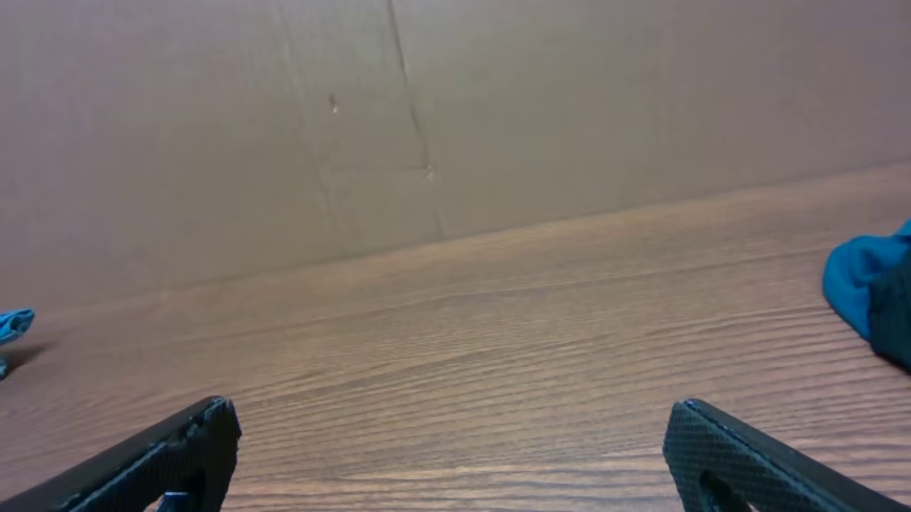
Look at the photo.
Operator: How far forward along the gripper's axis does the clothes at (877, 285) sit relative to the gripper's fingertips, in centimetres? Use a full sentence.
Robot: The along-axis distance from the fingertips to the clothes at (877, 285) works out to 21.7 cm.
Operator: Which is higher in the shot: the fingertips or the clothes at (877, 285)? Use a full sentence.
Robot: The clothes at (877, 285) is higher in the shot.
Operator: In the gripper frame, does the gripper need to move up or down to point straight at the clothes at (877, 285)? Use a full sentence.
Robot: In the gripper's own frame, pointing straight at the clothes at (877, 285) requires the gripper to move down.
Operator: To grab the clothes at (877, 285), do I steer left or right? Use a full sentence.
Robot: Relative to my fingers, the clothes at (877, 285) are on my right.
